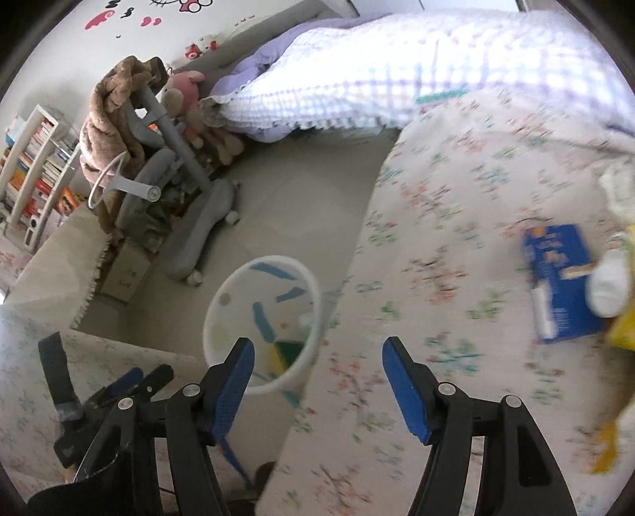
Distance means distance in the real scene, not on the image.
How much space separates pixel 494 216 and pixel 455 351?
5.21 inches

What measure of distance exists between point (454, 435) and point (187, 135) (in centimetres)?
165.3

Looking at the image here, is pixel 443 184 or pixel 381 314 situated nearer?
pixel 381 314

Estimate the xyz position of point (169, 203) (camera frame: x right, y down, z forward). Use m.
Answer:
(-0.986, -0.500, 1.337)

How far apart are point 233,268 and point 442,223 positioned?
2.675 feet

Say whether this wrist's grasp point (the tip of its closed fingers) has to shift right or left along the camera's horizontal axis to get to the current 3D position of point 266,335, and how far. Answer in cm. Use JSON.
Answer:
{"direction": "left", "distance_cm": 10.0}

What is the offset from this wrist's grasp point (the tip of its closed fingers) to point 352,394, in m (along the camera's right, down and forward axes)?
(0.026, 0.060, 0.058)

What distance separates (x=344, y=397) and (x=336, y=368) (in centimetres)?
2.8

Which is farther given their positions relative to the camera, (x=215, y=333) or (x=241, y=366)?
(x=215, y=333)

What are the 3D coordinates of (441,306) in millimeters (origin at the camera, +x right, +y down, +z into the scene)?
(99, 22, 180)

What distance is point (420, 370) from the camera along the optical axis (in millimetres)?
84

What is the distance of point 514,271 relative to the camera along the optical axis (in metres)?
0.156

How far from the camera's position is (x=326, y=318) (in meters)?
0.254

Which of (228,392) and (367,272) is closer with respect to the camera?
(228,392)

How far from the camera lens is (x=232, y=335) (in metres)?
0.358

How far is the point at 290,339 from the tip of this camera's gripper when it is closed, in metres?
0.350

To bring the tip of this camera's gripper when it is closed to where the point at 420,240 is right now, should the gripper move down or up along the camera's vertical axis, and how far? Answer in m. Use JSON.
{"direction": "up", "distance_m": 0.073}

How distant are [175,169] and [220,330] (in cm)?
97.2

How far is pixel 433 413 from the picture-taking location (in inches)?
2.56

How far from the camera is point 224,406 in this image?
72mm

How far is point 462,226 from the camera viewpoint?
198 millimetres

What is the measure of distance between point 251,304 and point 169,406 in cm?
33.7

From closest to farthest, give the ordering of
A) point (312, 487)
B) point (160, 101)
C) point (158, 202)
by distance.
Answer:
point (312, 487) < point (160, 101) < point (158, 202)

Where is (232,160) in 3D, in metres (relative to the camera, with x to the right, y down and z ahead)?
(-0.581, -0.795, 1.428)

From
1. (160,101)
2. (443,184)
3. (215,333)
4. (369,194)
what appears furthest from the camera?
(160,101)

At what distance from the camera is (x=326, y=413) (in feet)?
0.629

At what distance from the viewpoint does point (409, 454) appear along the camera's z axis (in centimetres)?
13.9
